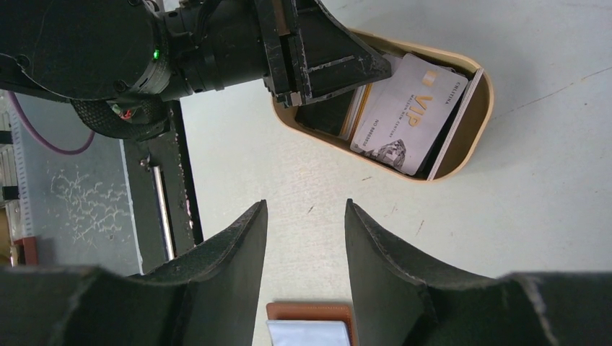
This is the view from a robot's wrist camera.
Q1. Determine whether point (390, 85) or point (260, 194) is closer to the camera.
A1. In the depth comparison of point (390, 85) and point (260, 194), the closer one is point (390, 85).

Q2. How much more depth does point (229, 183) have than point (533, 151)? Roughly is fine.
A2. The depth of point (229, 183) exceeds that of point (533, 151) by 149 millimeters.

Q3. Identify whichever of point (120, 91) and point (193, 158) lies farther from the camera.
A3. Between point (193, 158) and point (120, 91), the one that lies farther from the camera is point (193, 158).

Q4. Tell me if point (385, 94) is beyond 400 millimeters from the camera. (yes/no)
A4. no

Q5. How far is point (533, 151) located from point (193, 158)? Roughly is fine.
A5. Going straight from point (533, 151) to point (193, 158) covers 378 millimeters.

